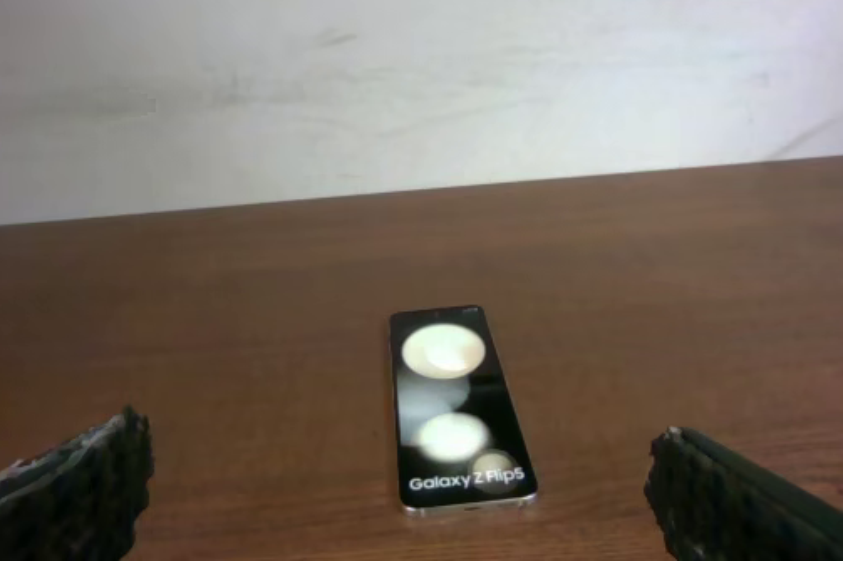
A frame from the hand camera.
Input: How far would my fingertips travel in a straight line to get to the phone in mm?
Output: 218 mm
